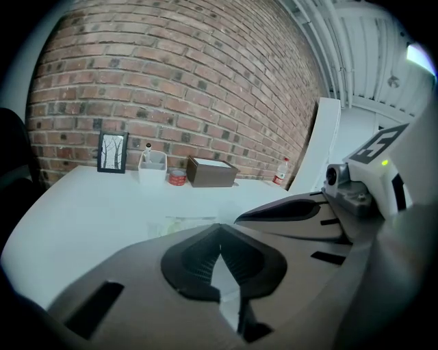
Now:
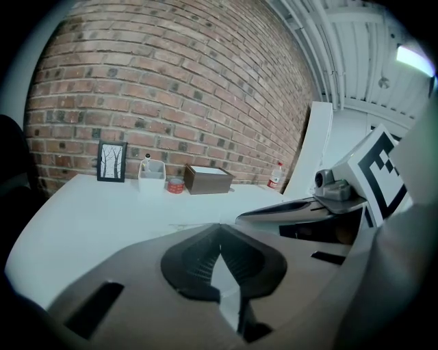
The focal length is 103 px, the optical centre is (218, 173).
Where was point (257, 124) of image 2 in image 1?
[264, 117]
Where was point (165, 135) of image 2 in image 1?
[167, 125]
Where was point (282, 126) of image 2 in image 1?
[289, 120]
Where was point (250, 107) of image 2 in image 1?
[257, 99]
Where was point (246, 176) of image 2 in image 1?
[251, 171]
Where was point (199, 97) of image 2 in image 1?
[203, 87]
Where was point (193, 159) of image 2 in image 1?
[196, 151]
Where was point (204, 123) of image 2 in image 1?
[209, 114]
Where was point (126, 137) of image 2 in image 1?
[128, 127]
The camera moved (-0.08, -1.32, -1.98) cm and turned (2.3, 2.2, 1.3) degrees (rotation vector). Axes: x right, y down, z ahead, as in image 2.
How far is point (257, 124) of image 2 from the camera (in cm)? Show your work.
Same point in image 1: (264, 117)
Lens distortion: too large to triangulate
Estimated depth ≈ 61.2 cm
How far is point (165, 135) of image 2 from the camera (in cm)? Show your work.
Same point in image 1: (167, 125)
Lens distortion: too large to triangulate
Estimated depth ≈ 37.6 cm
